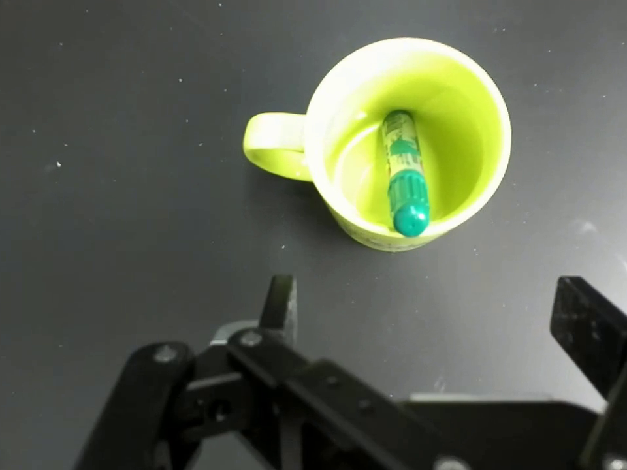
Checking: how far is the teal-green marker at pixel (405, 163) from my camera right now (cm)? Digits only.
=> 21.2
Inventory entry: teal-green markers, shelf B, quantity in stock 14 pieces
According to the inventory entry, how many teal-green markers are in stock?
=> There are 14 pieces in stock.
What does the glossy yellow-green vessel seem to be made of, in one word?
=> Ceramic
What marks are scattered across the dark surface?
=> Small pale specks
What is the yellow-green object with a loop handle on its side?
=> It is a mug.
